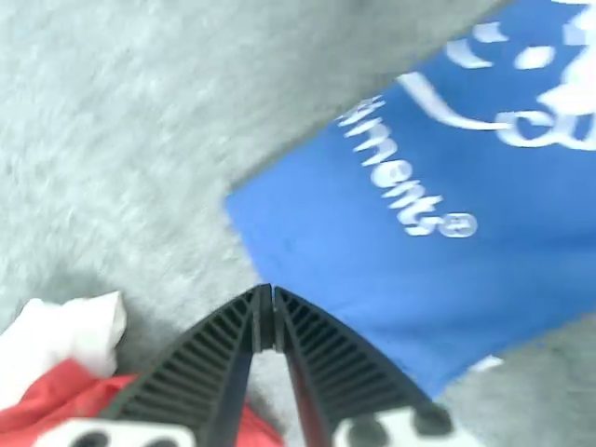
From this vantage point, how far off is the spot at pixel <436, 312> in centimetres?
23.0
distance from camera to the spot at pixel <467, 119> in centimetres?
21.2
Estimate the distance from the camera to the spot at pixel <146, 93>. In centimetres, please.
23.9
How far does the spot at pixel <138, 63> lie from the point of view of this shot in centimetres?
23.8
